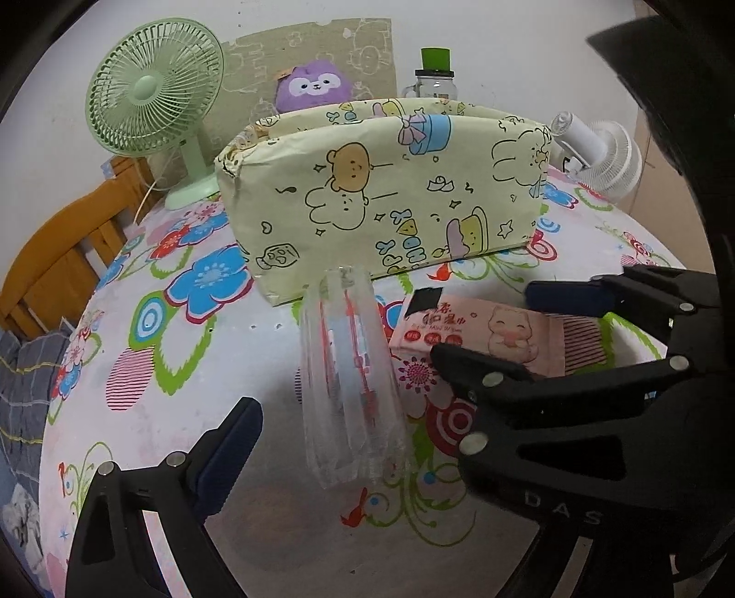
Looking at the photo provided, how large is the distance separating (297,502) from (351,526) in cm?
2.5

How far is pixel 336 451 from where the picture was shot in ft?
0.305

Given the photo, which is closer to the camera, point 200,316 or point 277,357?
point 277,357

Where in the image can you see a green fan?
(155, 101)

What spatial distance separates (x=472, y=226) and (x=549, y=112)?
820mm

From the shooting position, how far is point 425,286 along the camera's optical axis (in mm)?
172

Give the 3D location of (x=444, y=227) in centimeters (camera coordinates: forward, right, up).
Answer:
(15.7, 4.3, 5.5)

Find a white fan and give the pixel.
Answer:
[597, 156]

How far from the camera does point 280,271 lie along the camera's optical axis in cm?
14.9

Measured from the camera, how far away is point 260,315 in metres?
0.169

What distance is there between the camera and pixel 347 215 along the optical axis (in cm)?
13.2

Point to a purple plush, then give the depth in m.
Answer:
(317, 87), 0.353 m

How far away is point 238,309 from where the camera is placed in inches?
6.89

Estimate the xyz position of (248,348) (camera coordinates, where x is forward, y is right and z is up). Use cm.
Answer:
(15.3, -7.1, -1.6)

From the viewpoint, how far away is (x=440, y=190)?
0.137 m

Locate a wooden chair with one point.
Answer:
(60, 257)

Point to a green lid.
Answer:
(436, 60)

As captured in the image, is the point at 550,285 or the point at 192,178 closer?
the point at 550,285

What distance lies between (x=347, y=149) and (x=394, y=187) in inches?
1.27

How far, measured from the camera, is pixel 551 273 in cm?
17.2

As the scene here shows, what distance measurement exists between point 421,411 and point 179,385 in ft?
0.456

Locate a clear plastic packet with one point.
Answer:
(348,391)

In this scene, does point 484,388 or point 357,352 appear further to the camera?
point 357,352
